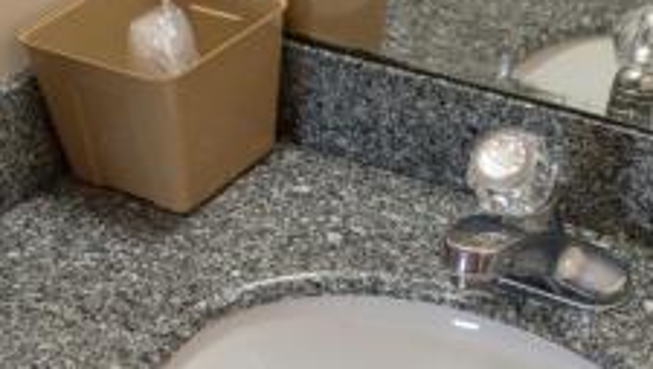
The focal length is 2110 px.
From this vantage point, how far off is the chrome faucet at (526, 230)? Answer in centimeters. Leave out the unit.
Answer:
156.3
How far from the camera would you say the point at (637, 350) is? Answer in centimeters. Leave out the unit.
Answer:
150.2
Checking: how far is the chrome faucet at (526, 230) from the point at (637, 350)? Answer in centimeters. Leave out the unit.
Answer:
13.1
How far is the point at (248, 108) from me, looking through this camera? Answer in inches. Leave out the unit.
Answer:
65.5
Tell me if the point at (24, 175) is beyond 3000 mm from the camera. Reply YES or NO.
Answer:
NO
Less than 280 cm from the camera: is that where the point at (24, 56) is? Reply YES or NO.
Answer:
YES
